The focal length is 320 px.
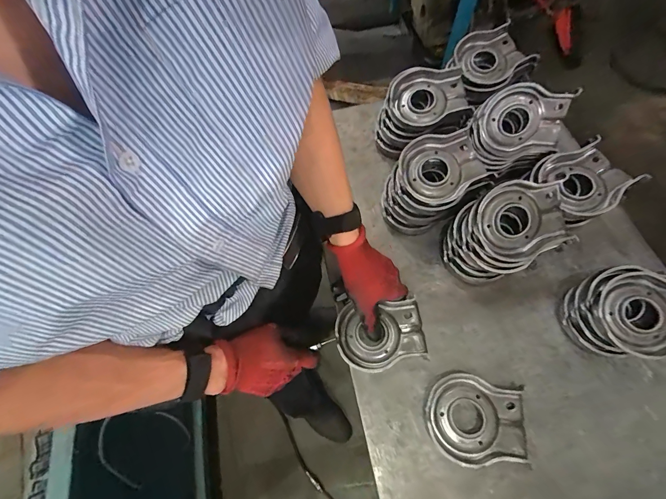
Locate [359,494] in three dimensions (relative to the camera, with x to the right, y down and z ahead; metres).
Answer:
(0.087, 0.795, 1.036)

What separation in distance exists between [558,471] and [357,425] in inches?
30.92

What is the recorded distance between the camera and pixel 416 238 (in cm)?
53.4

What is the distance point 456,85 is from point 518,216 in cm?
25.4

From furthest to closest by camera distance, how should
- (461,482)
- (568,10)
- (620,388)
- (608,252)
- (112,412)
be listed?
1. (568,10)
2. (608,252)
3. (620,388)
4. (461,482)
5. (112,412)

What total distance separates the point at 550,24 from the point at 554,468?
7.164 ft

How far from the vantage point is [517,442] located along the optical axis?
1.334 ft

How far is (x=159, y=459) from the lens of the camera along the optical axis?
2.883ft

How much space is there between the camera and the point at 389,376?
450 mm

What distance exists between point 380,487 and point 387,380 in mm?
125

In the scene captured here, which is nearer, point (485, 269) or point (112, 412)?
point (112, 412)

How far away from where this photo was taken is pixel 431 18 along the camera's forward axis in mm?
1537

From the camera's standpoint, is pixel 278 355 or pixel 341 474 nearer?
pixel 278 355

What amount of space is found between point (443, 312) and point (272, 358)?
0.266m

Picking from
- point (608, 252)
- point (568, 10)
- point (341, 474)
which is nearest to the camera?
point (608, 252)

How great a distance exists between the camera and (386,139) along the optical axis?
584 mm

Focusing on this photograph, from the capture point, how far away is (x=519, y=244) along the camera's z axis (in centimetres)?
43.2

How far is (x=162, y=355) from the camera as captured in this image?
33.6 cm

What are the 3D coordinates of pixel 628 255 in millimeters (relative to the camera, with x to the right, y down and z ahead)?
(493, 9, 534)

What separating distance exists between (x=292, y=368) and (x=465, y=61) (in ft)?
1.899

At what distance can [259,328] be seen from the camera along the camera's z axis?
417mm

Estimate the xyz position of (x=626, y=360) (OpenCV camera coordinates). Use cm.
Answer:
(40.9, 15.5, 44.6)

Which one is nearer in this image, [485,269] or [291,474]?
[485,269]
